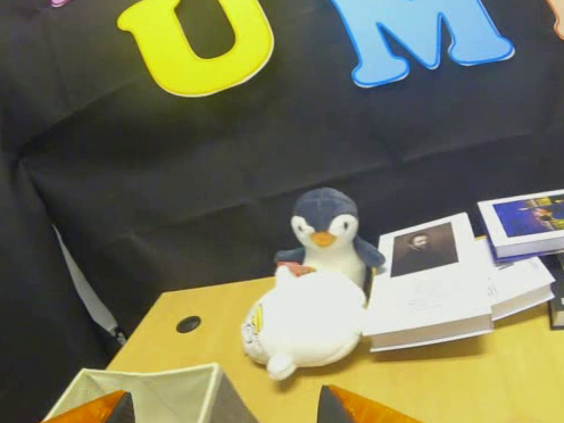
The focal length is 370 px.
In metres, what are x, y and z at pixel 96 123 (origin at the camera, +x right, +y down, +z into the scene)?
(-0.454, -0.267, 0.833)

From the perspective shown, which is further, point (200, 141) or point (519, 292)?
point (200, 141)

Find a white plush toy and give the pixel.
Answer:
(299,326)

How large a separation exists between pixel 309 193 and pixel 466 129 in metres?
0.39

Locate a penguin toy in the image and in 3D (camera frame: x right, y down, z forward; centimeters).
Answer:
[328, 235], at (6.9, 4.1, 55.4)

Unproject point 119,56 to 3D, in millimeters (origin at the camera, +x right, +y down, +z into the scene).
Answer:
(-365, -439, 762)

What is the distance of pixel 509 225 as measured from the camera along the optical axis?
52.1 centimetres

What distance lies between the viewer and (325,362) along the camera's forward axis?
45.1 centimetres

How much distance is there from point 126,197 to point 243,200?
0.31m

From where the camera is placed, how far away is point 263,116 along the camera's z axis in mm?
771

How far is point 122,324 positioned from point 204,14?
1061 mm

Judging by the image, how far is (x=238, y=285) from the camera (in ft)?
2.61

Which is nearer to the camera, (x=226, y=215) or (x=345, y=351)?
(x=345, y=351)

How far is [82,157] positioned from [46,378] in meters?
0.70

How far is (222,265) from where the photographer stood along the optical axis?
91.3 cm

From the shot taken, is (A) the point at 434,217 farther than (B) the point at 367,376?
Yes

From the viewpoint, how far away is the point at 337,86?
0.72m

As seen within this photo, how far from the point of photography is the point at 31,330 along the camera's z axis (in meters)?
0.78

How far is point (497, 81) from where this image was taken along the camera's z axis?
62.5 cm
